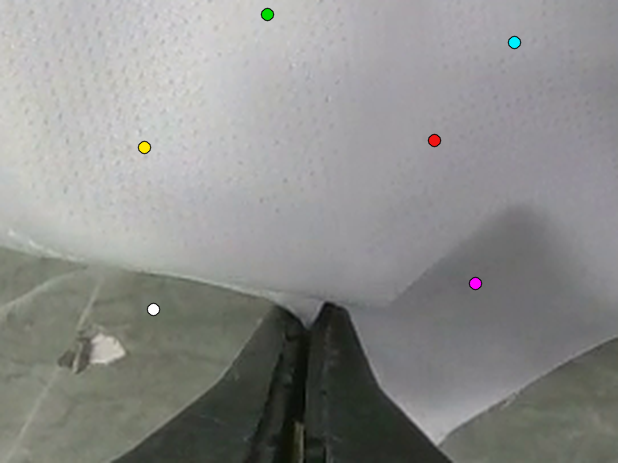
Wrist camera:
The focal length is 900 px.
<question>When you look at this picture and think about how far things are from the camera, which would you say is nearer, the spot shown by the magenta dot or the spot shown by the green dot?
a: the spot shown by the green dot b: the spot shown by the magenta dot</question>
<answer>a</answer>
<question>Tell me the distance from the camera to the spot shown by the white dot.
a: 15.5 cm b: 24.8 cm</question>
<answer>a</answer>
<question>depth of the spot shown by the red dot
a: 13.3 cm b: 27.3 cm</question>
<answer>a</answer>
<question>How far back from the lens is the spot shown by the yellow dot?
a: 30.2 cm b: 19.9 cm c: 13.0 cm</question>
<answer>c</answer>
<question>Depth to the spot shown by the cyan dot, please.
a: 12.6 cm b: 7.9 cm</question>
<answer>a</answer>
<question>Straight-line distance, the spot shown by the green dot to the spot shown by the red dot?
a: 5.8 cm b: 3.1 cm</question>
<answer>b</answer>
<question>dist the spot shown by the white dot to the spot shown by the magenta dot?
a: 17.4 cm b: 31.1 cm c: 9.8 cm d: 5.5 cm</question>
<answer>d</answer>
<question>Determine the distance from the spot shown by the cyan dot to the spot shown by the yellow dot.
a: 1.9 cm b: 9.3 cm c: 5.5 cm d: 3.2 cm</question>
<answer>c</answer>
